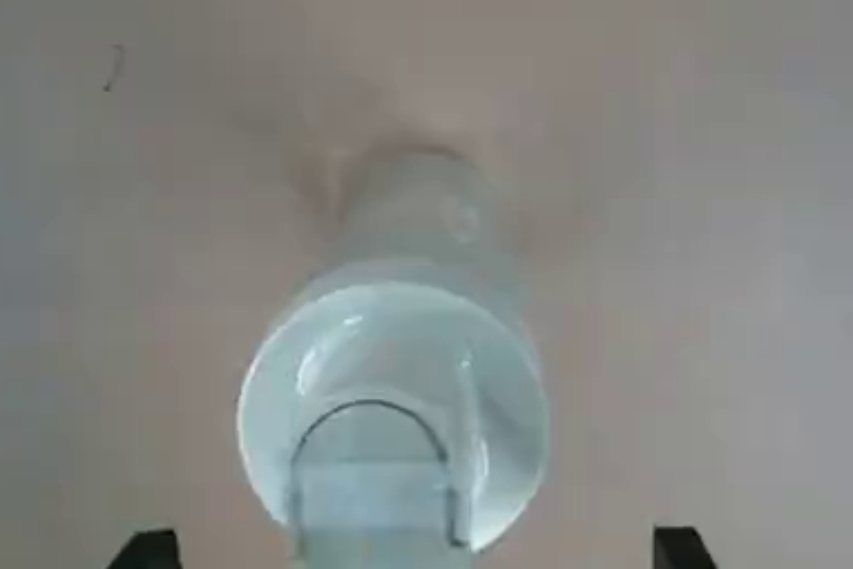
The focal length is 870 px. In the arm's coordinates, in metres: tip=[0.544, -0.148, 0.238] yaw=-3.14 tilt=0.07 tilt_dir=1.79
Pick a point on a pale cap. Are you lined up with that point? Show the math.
Pale cap: at (391, 438)
Where the gripper would land: (424, 540)
Gap right in the picture ≈ -0.004 m
Gap up in the picture ≈ 0.026 m
Picture right, in the arm's axes = (cos(yaw), sin(yaw)) = (cos(-3.14), sin(-3.14)) = (-1.000, -0.002)
Picture up, in the arm's axes = (-sin(yaw), cos(yaw)) = (0.002, -1.000)
Move = gap right × picture right + gap up × picture up = -0.004 × (-1.000, -0.002) + 0.026 × (0.002, -1.000) = (0.004, -0.026) m
New position = tip + move = (0.544, -0.148) + (0.004, -0.026) = (0.548, -0.174) m
Distance to move = √(0.004² + (-0.026)²) = 0.026 m
Lined up (within 0.02 m)? 0.026 ≥ 0.02, so no
